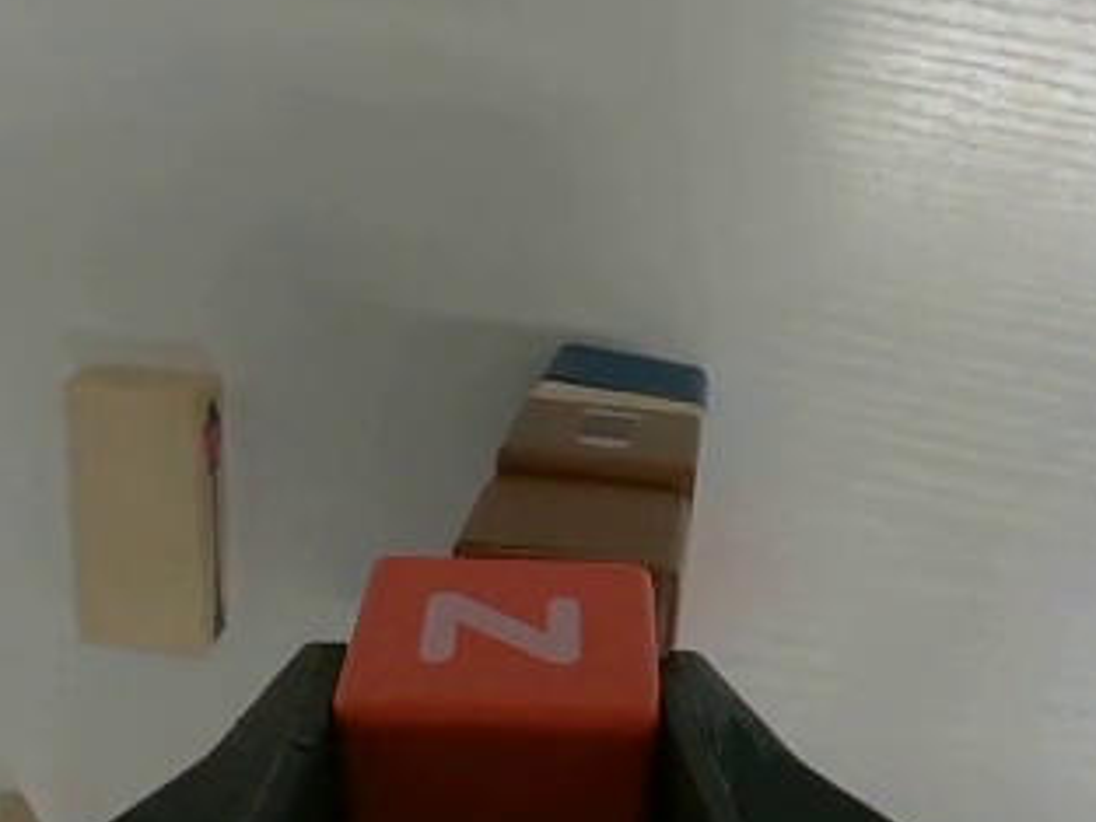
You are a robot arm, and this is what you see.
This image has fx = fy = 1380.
**Question:** If the robot finishes with the pale wood block at pixel (x=138, y=421) and moves on to the red-orange cube at pixel (x=495, y=694), is its sideways motion in the image to the right or left?
**Answer:** right

**Question:** If you're looking at the brown block at pixel (x=607, y=438) in the image and want to look at the pale wood block at pixel (x=138, y=421) next, which way do you shift your gaze, right or left?
**Answer:** left

**Question:** Compared with the brown block at pixel (x=607, y=438), does the red-orange cube at pixel (x=495, y=694) need the focus ring turned more toward minimum focus?
**Answer:** yes

**Question:** A shout from the camera bounces off each object. Which of the red-orange cube at pixel (x=495, y=694) or the pale wood block at pixel (x=138, y=421) sends its echo back quicker?
**Answer:** the red-orange cube

